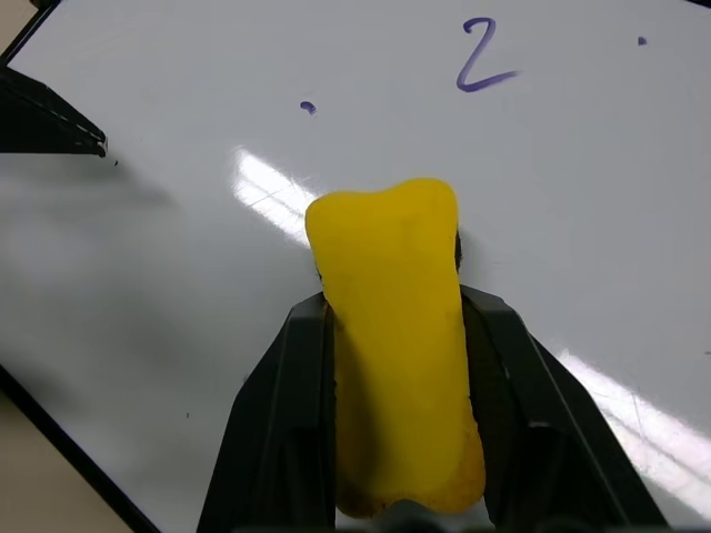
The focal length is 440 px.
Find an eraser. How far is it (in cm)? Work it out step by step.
Pixel: (398, 344)
Edge pixels: (379, 192), (411, 500)
Span in pixels = √((411 − 379)² + (500 − 192)²) = 310 px
True span ≈ 6.4 cm
Depth = focal length × true span / span in pixels = 440 × 6.4 / 310 = 9.1 cm
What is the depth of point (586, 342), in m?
0.107
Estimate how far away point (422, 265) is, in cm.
9.2
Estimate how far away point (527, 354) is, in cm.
7.1
